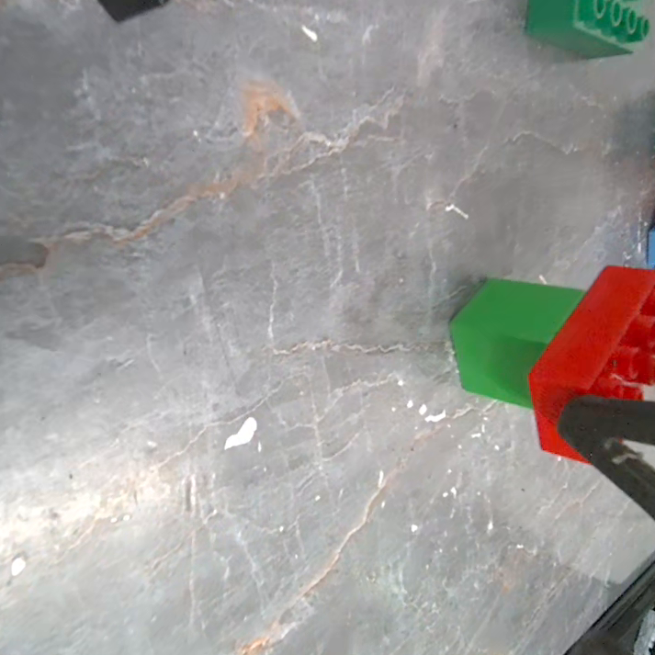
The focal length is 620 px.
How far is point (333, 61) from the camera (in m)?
0.175
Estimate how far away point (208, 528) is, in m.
0.170
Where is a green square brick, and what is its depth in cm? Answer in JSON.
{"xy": [505, 327], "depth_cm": 22.2}
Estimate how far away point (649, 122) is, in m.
0.340
